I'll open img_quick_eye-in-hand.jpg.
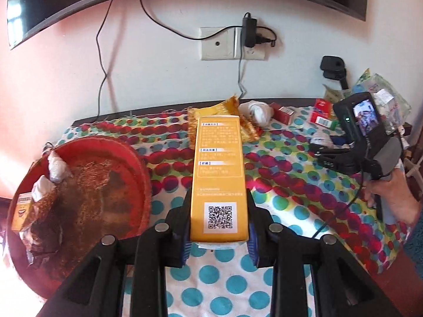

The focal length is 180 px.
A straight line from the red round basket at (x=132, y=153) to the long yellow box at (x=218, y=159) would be 21.8 centimetres long.
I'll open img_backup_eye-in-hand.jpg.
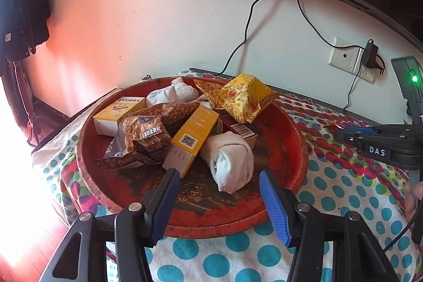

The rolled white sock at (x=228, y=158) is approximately 5.1 centimetres in width.
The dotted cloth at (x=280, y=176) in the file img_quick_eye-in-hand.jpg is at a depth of 29.2 centimetres.
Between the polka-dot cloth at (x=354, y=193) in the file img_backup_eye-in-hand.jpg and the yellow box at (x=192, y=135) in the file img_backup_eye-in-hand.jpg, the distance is 26.0 centimetres.
